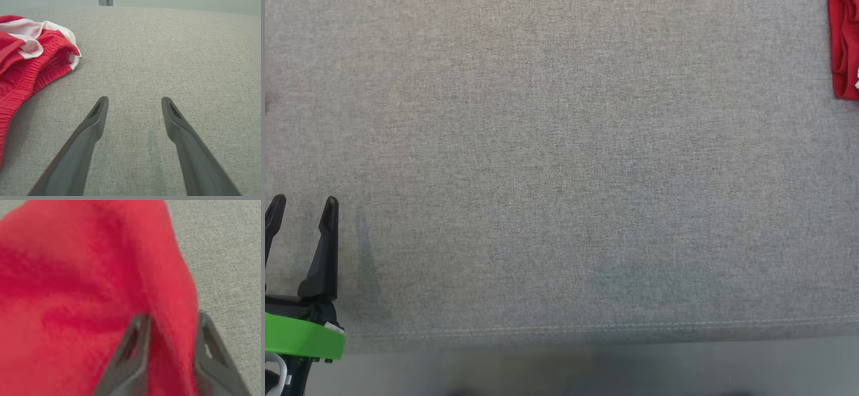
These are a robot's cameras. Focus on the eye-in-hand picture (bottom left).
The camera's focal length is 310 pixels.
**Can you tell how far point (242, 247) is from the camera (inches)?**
7.7

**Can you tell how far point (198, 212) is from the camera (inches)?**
8.2

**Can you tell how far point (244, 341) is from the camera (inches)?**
6.3

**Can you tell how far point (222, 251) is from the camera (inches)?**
7.5

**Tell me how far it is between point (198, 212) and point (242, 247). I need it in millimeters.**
38

